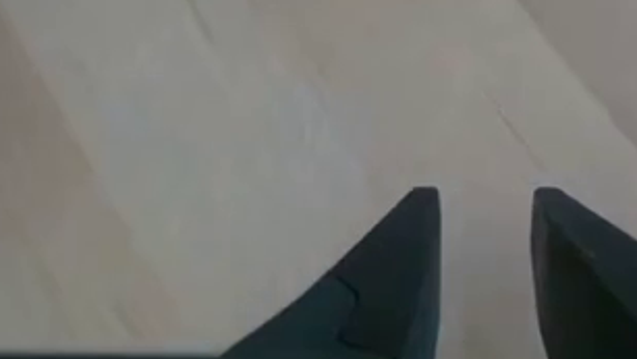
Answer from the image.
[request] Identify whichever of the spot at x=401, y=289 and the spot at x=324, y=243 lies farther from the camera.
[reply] spot at x=324, y=243
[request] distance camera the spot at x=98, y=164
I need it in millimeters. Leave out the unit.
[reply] 158
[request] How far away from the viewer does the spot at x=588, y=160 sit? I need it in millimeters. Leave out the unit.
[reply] 136
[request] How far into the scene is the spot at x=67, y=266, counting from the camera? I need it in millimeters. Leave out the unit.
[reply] 155
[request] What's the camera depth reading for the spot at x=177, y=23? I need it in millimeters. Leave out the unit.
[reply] 160
